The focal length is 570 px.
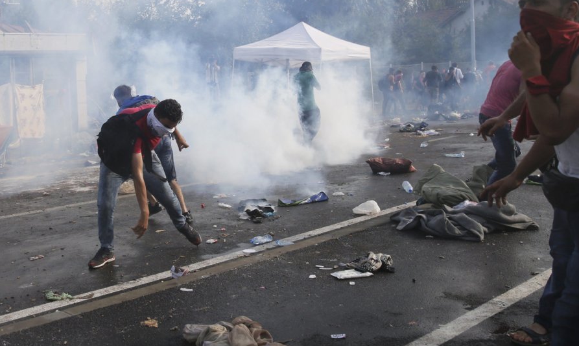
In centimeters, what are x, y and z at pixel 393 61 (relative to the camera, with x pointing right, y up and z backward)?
(656, 696, -3544)

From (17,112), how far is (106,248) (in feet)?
35.6

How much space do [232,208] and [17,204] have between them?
330 centimetres

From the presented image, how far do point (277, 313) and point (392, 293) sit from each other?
0.89 m

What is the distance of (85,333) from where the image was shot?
12.2 ft

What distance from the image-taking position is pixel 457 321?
12.0ft

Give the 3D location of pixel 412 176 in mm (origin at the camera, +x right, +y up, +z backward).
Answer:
(1965, -52, -9061)

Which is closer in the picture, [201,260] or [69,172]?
[201,260]

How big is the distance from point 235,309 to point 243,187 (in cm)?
474

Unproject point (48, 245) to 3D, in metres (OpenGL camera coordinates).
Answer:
(-2.52, -0.75, -5.99)

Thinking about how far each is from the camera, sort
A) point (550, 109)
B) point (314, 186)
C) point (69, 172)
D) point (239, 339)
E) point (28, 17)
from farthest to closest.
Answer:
point (28, 17) → point (69, 172) → point (314, 186) → point (239, 339) → point (550, 109)

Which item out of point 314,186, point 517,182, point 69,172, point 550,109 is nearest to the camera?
point 550,109

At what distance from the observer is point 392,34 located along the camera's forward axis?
35.2m

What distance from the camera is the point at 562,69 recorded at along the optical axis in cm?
223

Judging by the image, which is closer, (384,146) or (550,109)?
(550,109)

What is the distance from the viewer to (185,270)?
4839 millimetres

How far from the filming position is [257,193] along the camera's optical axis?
26.9ft

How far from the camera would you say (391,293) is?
166 inches

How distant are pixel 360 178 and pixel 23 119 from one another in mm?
9756

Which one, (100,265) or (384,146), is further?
(384,146)

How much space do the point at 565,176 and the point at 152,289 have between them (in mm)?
3213

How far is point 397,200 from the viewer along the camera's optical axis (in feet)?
24.3

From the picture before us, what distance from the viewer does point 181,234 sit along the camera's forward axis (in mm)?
5884
